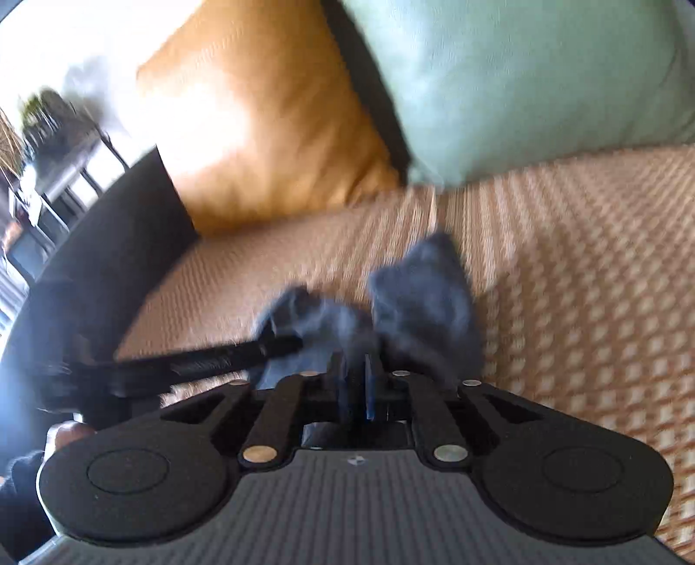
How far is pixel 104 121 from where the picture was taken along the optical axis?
2.326 ft

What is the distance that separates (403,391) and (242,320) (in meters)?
0.293

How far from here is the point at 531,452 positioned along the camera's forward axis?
51 mm

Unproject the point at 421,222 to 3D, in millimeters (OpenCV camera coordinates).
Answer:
(66, -61, 324)

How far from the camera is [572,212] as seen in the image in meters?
0.231

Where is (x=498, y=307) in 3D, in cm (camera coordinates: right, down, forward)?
(10.1, 1.7, 21.5)

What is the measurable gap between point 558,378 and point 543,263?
94 millimetres

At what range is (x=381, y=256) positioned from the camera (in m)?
0.314

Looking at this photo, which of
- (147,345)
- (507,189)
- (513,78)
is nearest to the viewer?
(513,78)

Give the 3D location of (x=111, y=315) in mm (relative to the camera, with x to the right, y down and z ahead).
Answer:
(-492, 65, 521)

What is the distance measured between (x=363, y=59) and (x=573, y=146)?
0.814 feet

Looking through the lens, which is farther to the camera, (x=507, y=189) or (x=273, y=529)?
(x=507, y=189)

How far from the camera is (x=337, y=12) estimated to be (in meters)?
0.284

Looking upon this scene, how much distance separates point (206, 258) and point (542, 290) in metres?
0.503

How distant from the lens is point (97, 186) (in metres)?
0.948

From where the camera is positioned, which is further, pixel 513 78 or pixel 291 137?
pixel 291 137

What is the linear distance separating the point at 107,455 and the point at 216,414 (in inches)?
1.16

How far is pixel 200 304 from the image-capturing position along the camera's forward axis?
42.4 cm

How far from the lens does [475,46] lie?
22.7 centimetres

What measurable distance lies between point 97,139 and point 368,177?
949 mm

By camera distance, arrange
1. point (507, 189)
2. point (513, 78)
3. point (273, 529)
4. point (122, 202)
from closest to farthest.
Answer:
1. point (273, 529)
2. point (513, 78)
3. point (507, 189)
4. point (122, 202)

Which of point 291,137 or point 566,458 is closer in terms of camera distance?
point 566,458

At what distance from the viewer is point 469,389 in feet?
0.276
